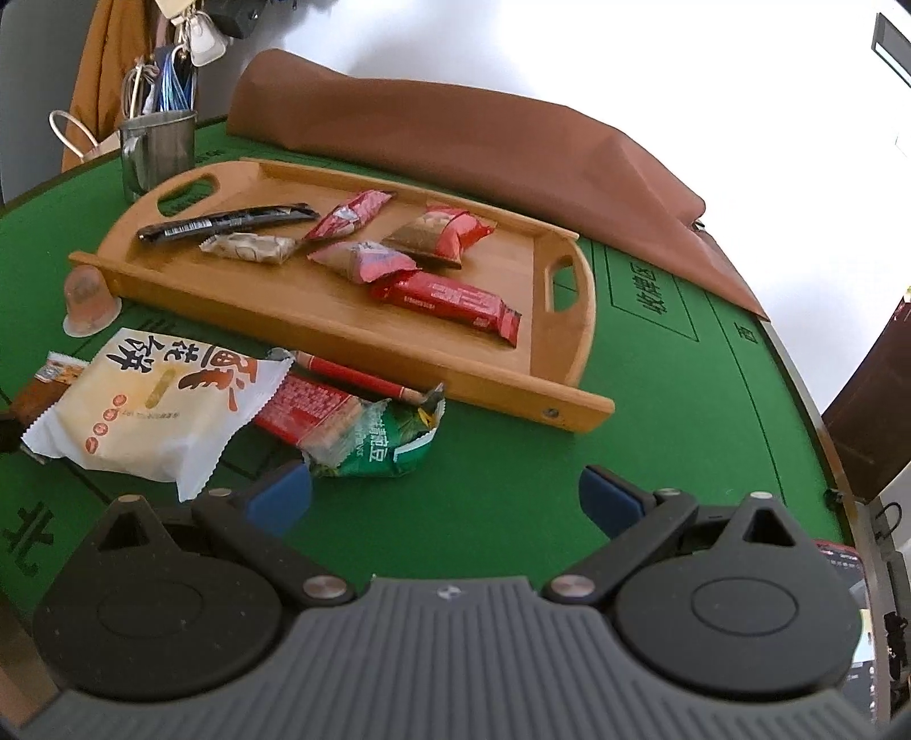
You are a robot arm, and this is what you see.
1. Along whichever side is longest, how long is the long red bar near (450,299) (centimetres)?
Around 9.4 cm long.
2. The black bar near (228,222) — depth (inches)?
It's roughly 11.3 in from the lens.
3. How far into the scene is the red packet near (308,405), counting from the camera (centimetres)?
The depth is 18.0 cm.
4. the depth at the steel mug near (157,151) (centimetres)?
Depth: 30.9 cm.
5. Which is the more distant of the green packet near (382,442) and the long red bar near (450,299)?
The long red bar lies farther out.
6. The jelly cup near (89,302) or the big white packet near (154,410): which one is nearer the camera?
The closer one is the big white packet.
